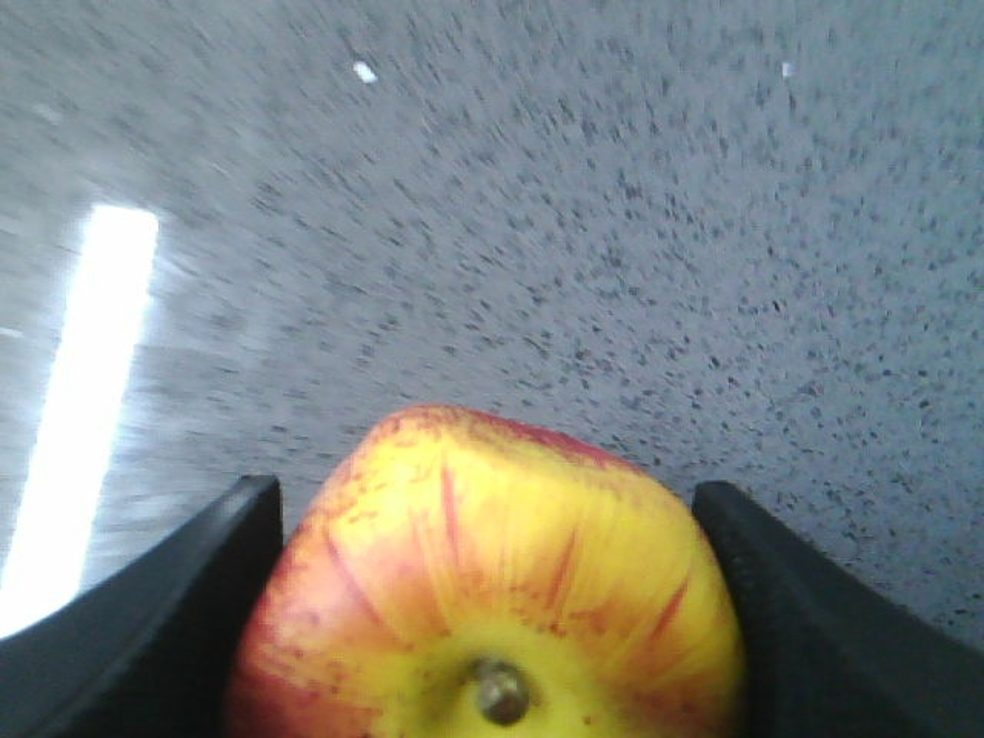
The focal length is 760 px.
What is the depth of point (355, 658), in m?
0.087
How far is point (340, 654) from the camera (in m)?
0.086
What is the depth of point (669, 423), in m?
0.223
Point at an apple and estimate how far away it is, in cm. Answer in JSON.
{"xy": [486, 577], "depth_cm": 8.4}
